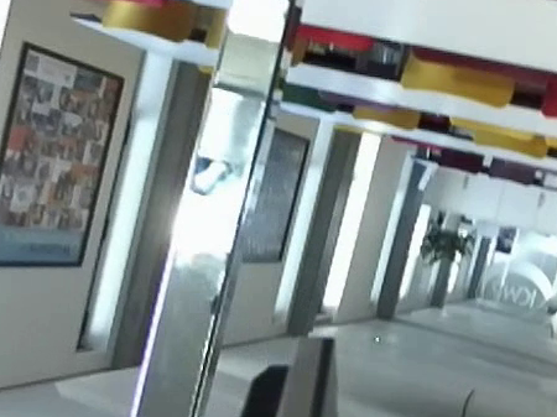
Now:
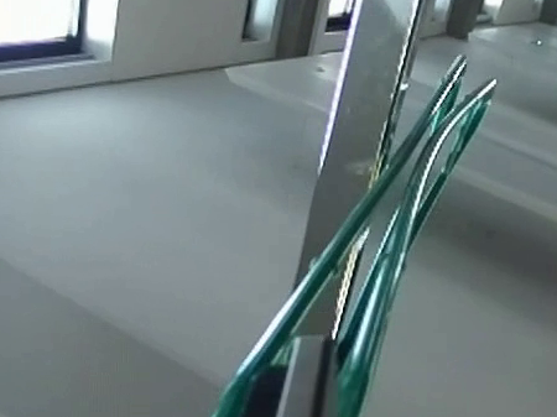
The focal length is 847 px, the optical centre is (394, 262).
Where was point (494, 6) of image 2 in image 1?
[332, 306]
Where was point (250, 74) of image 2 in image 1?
[83, 387]
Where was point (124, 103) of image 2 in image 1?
out of view
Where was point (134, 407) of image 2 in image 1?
out of view
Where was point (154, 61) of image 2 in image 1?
out of view
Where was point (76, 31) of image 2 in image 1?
out of view
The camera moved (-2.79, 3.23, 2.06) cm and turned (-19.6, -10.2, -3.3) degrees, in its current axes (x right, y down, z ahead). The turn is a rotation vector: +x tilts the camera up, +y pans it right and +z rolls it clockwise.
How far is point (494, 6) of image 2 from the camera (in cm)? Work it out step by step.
In image 1: (332, 306)
Lens distortion: small
Without the rotation = (332, 306) rotated by (19.6, 10.2, 3.3) degrees = (491, 9)
Parallax in x = 491 - 494 = -3 px, too small to triangulate
Depth by eye ≈ 821.9 cm
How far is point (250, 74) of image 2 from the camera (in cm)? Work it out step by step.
In image 1: (83, 387)
Lens distortion: small
Without the rotation = (83, 387) rotated by (19.6, 10.2, 3.3) degrees = (246, 81)
Parallax in y = 81 - 74 = 7 px, too small to triangulate
Depth by eye ≈ 414.8 cm
